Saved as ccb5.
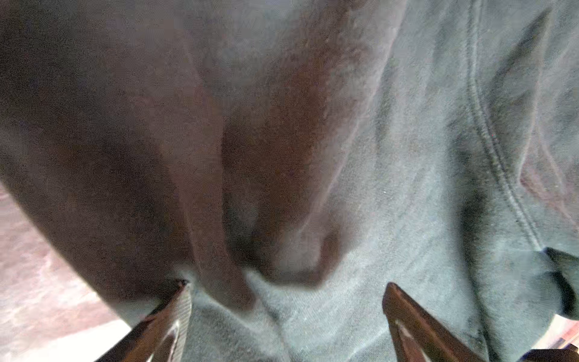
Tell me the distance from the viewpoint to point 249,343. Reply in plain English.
Its depth is about 4.7in.
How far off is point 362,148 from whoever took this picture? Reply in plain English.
It's roughly 4.2in from the lens.
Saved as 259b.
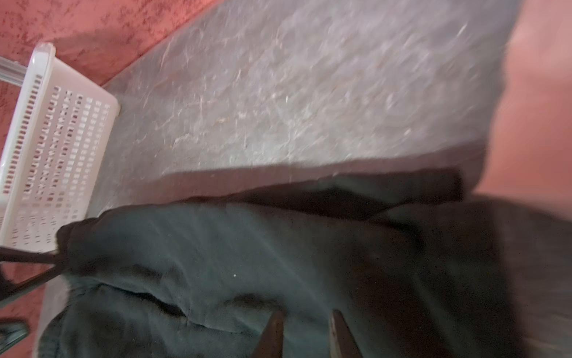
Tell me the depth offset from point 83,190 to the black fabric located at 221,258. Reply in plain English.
My estimate is -11.0in.
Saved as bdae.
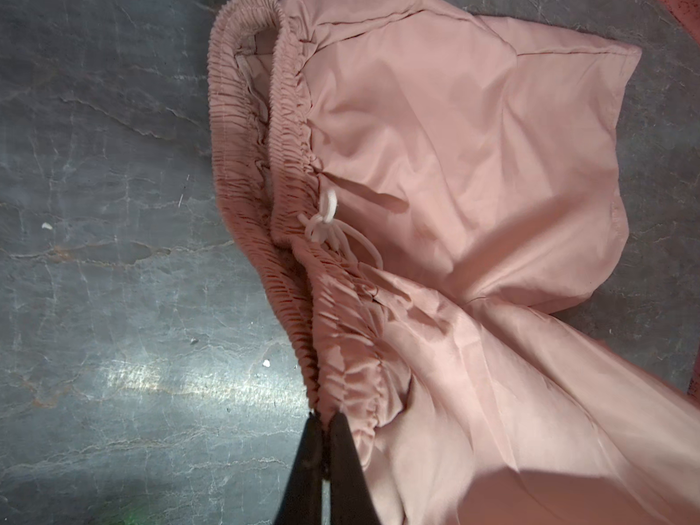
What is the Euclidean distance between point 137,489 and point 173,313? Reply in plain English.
~5.4in
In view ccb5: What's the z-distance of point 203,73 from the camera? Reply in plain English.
Point 203,73 sits about 3.2in away.
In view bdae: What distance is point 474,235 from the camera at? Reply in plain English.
Looks like 13.5in.
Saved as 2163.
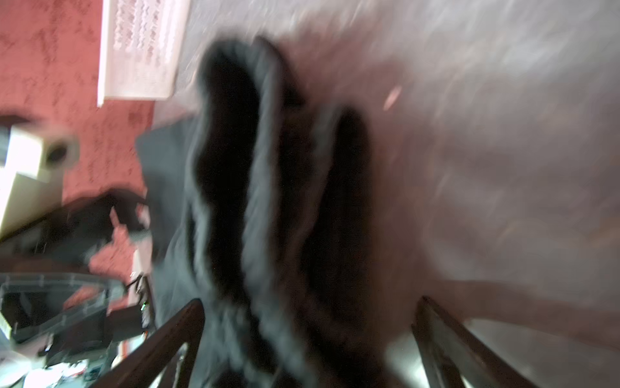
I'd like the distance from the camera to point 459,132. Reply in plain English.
Depth: 3.5in.
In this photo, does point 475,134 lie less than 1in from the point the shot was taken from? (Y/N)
N
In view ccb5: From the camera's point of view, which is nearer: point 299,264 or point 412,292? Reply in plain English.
Point 299,264 is closest.
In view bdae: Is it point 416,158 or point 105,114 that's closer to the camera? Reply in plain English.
Point 105,114 is closer.
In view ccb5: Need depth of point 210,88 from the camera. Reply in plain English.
It's roughly 3.3in from the lens.
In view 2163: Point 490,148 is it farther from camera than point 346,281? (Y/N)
N
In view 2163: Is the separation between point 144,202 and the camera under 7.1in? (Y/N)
N
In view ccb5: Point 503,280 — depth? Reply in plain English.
Looks like 5.1in.
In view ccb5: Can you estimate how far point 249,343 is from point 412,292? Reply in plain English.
They're about 4.3in apart.
